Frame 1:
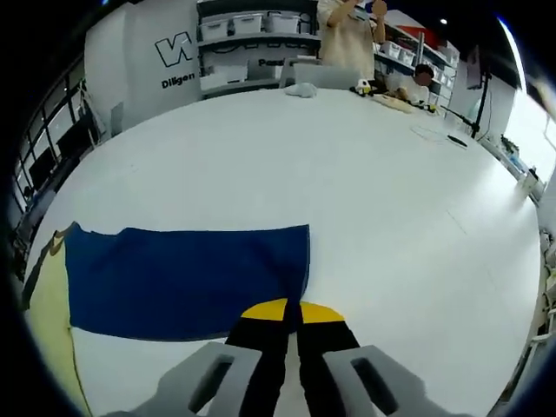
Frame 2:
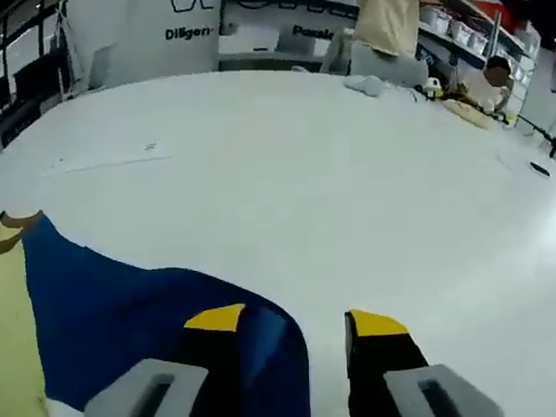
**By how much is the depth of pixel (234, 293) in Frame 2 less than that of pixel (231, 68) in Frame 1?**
125.7 cm

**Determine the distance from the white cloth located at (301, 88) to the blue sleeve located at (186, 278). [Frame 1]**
69.9 cm

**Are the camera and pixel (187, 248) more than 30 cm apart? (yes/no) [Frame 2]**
no

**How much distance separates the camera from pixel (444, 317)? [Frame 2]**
14.8 cm

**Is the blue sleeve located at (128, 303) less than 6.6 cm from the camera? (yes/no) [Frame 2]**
no

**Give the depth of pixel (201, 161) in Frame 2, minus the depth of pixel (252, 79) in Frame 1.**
-154.2 cm

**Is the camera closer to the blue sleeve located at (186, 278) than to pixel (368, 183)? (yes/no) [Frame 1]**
yes

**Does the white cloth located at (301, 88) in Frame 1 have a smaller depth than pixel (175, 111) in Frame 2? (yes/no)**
no

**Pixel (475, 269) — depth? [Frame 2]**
18.0 cm

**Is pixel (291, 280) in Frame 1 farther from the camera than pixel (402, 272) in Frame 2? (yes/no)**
no

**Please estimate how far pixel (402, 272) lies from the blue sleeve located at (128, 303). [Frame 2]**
22.2 cm

